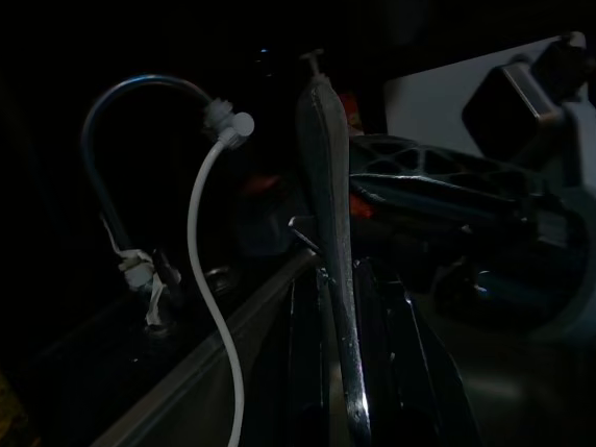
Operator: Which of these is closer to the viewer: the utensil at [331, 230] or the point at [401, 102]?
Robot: utensil at [331, 230]
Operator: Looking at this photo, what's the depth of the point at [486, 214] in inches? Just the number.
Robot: 5
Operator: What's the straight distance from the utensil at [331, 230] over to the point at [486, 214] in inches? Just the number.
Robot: 2
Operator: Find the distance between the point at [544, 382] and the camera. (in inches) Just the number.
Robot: 21
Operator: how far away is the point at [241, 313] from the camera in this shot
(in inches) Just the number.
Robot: 22
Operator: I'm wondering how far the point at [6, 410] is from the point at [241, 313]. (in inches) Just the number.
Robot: 11
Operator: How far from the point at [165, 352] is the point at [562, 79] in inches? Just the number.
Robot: 19
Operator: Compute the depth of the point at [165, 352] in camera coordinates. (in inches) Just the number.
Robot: 20
